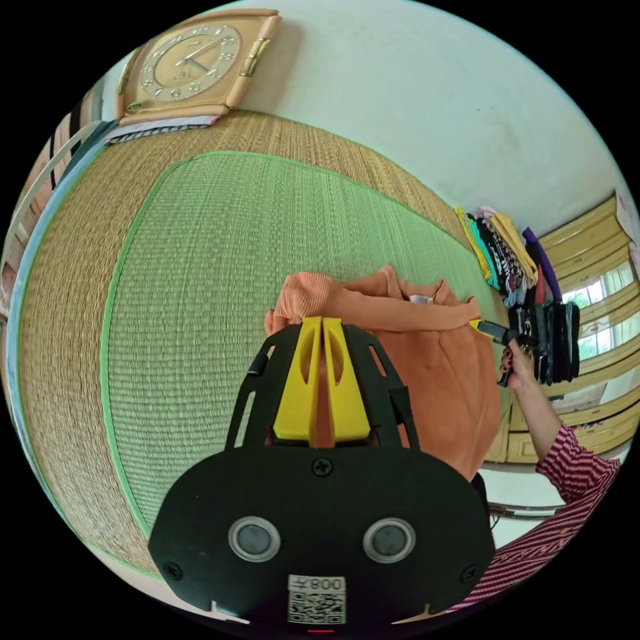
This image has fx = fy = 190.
- How far does the camera sit from the point at (486,261) (cm)? Return JSON.
- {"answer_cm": 60.7}
- Estimate the distance that separates the point at (159,267) and the point at (486,261). Give it in cm. Return JSON.
- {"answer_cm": 102.6}
- Compare the point at (354,177) with the point at (195,271): which one is closer to the camera? Return JSON.
- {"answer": "point at (195,271)"}
- Is the separation between the point at (317,474) and the camera under 3 centimetres? Return JSON.
- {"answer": false}
- I'd like the distance from the camera to the point at (387,183). Give it in cm. Return JSON.
- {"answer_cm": 40.1}
- Is the point at (159,267) more distant from the camera than 40 centimetres? Return JSON.
- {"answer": false}
- Is the point at (185,391) less than 9 centimetres away from where the picture was taken? Return JSON.
- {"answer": false}
- What's the 3D distance the point at (195,271) to the point at (354,177) (cm)? Return JSON.
- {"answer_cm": 38.5}
